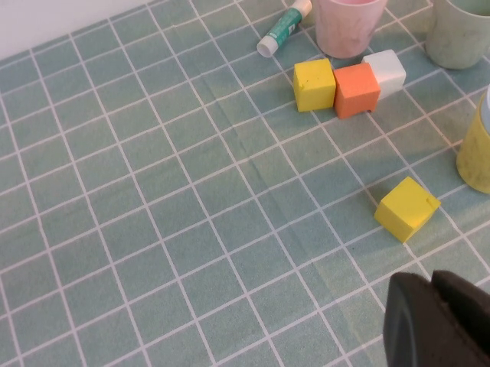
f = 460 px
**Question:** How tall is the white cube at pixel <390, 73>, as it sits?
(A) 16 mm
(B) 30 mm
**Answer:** (B)

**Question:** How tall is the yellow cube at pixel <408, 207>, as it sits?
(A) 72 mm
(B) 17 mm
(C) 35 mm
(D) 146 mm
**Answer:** (C)

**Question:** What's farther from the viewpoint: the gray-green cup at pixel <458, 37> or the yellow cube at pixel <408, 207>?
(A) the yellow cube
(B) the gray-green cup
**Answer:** (B)

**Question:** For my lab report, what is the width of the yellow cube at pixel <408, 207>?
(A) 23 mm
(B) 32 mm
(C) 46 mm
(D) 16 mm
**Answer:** (C)

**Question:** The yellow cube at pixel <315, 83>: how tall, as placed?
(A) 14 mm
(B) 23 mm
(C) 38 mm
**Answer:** (C)

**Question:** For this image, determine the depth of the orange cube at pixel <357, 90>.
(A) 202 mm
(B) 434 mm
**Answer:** (B)

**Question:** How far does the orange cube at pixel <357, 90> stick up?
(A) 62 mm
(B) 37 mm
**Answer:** (B)

